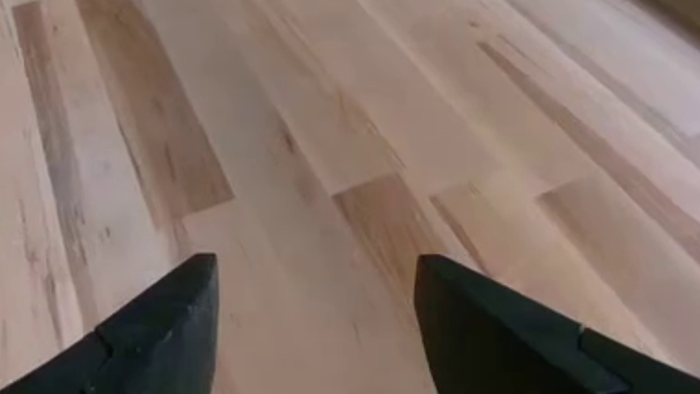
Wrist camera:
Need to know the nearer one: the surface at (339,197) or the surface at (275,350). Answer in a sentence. That would be the surface at (275,350).
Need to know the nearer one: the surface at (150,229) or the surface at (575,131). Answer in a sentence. That would be the surface at (150,229).
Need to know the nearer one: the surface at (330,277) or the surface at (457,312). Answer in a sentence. That would be the surface at (457,312).
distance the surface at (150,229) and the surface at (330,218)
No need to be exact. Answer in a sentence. I'd say 91 mm.
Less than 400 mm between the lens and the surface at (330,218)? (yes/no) Yes
